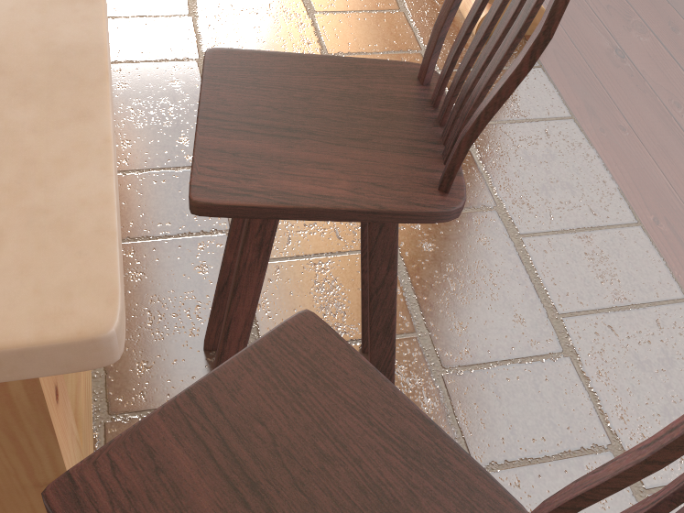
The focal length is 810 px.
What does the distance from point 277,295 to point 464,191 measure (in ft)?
3.29

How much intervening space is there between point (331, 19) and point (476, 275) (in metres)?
1.30

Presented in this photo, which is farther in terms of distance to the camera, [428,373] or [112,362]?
[428,373]

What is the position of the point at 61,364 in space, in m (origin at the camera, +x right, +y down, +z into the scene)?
(-0.19, 0.07, 0.55)

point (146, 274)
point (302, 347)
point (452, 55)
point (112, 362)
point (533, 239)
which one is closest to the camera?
point (112, 362)

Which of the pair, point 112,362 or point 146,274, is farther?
point 146,274

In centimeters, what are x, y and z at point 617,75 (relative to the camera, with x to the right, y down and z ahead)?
(104, -68, 304)

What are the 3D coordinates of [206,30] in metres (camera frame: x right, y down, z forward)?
(-0.49, -0.82, 2.93)

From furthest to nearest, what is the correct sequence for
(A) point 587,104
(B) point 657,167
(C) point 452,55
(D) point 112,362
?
(A) point 587,104, (B) point 657,167, (C) point 452,55, (D) point 112,362

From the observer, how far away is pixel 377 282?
1.45 metres

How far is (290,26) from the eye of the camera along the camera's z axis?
3.01 meters

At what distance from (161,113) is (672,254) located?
165 centimetres

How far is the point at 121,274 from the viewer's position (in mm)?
578

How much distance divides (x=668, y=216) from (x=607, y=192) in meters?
0.20

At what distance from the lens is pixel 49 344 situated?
0.53 meters

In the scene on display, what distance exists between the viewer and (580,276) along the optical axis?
2335 mm

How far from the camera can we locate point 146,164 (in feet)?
8.02

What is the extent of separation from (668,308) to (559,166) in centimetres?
61

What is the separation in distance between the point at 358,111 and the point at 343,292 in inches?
35.7

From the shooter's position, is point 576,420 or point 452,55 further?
point 576,420

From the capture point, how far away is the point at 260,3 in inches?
122

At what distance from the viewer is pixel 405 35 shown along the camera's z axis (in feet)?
10.0

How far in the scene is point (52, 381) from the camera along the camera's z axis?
127cm
